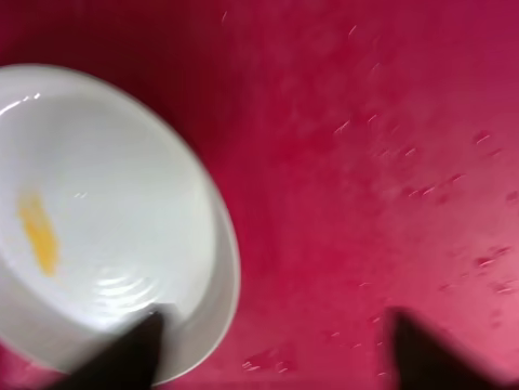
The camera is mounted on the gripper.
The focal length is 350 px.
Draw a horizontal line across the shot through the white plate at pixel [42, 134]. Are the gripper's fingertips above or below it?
below

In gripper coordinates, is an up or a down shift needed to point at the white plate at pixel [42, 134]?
up

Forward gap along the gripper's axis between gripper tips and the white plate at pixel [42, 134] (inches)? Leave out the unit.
4.3

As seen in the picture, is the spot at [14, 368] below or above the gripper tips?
below

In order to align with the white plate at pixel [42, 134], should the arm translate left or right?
left

